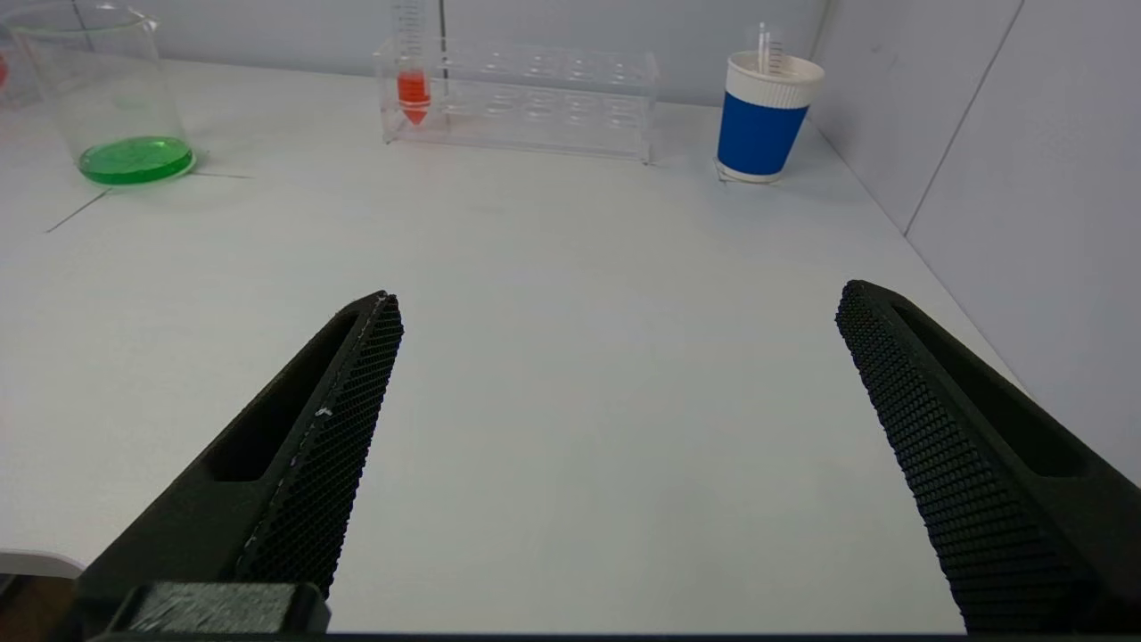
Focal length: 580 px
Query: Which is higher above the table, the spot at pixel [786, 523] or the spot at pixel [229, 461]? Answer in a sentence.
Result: Of the spot at pixel [786, 523] and the spot at pixel [229, 461], the spot at pixel [229, 461] is higher.
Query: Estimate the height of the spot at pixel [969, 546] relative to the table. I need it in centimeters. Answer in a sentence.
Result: Relative to the table, the height of the spot at pixel [969, 546] is 14.1cm.
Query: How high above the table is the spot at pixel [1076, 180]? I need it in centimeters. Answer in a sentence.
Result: Measured up from the table, the spot at pixel [1076, 180] is at 10.0cm.
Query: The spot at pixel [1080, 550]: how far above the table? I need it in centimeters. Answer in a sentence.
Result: Relative to the table, the height of the spot at pixel [1080, 550] is 15.7cm.
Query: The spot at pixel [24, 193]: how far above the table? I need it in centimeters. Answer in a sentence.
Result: Relative to the table, the height of the spot at pixel [24, 193] is 0.0cm.
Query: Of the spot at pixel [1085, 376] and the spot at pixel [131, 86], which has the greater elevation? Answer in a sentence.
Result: Of the spot at pixel [1085, 376] and the spot at pixel [131, 86], the spot at pixel [131, 86] is higher.
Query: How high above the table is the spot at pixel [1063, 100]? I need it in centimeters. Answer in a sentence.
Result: The spot at pixel [1063, 100] is 12.9cm above the table.
